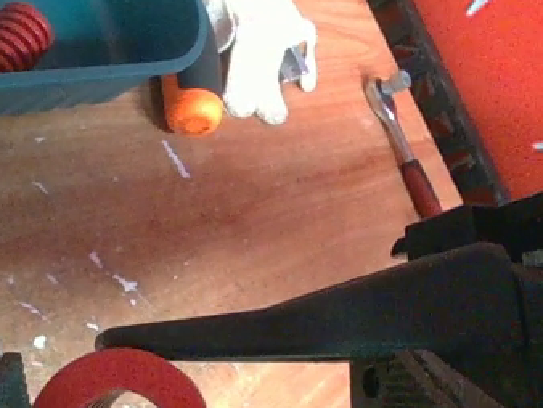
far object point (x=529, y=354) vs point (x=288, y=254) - Point (x=288, y=254)
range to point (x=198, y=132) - 371mm
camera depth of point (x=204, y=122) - 361mm
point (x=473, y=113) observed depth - 740mm
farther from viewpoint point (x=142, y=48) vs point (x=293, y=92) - Point (x=293, y=92)
